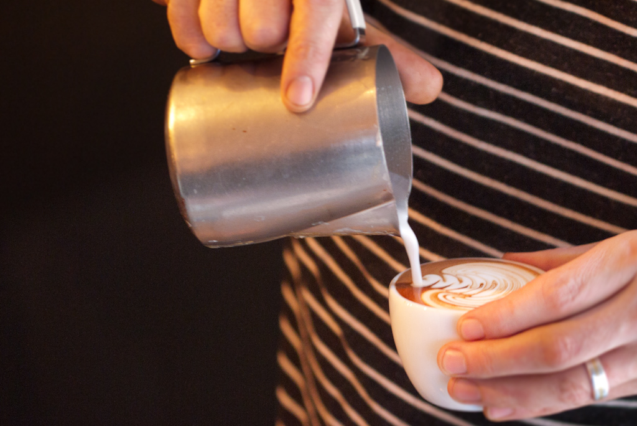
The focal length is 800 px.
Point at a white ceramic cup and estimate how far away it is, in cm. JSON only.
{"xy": [443, 320], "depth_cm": 40.0}
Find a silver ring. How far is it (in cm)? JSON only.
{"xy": [598, 378], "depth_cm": 38.2}
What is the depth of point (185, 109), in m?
0.37
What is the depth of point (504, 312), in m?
0.38
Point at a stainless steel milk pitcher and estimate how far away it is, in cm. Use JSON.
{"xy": [290, 151], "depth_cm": 36.2}
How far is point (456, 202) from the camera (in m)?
0.50
